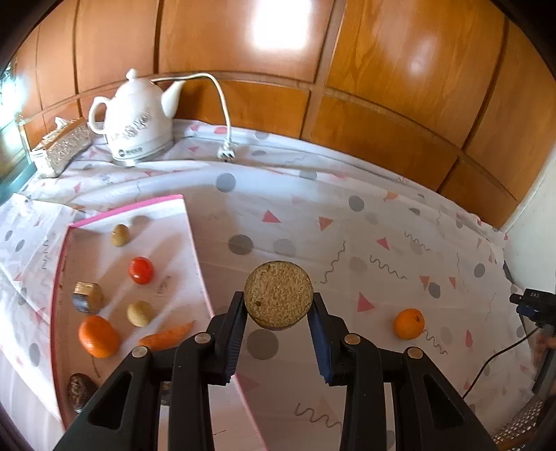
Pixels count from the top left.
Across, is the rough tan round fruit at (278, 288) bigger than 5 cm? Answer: No.
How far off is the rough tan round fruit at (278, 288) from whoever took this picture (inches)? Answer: The rough tan round fruit at (278, 288) is at a depth of 3.9 in.
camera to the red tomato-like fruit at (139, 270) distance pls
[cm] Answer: The red tomato-like fruit at (139, 270) sits 18.7 cm from the camera.
